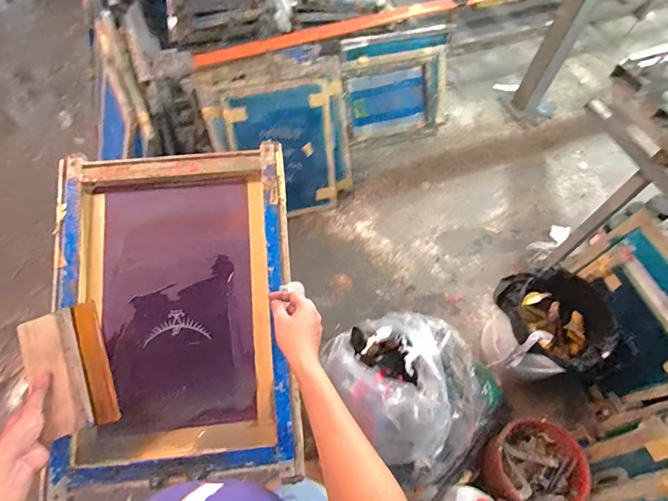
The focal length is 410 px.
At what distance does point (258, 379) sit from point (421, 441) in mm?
676

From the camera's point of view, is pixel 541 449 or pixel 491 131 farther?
pixel 491 131

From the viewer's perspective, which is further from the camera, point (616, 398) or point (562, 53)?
point (562, 53)

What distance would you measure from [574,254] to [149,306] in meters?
1.38

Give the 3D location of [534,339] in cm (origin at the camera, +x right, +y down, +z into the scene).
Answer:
(57.7, 25.6, 117.5)

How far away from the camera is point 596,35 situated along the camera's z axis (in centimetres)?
230.7

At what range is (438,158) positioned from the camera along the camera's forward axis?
194.1 cm

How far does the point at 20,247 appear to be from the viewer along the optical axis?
159.5 centimetres

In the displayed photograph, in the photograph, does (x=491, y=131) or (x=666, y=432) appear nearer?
(x=666, y=432)

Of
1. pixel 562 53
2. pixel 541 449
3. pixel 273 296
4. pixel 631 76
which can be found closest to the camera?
pixel 273 296

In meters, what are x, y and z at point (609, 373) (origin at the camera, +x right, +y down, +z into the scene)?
(0.853, 0.381, 1.266)

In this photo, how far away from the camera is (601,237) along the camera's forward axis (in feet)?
4.42

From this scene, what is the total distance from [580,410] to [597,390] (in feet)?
0.29

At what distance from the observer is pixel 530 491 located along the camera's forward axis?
1112 mm

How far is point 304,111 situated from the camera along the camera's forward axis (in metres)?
1.54

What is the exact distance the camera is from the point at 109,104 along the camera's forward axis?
1537 mm

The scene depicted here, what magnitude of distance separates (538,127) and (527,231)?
578 mm

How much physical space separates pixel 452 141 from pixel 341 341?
1.15 m

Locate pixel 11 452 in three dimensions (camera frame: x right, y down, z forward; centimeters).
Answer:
(-40.5, 25.4, 51.0)

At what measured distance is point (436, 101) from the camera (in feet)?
6.45

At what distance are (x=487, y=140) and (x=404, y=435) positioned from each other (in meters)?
1.48

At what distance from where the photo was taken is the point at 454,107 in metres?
2.07

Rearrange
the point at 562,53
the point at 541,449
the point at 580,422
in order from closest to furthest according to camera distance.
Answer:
the point at 541,449 < the point at 580,422 < the point at 562,53
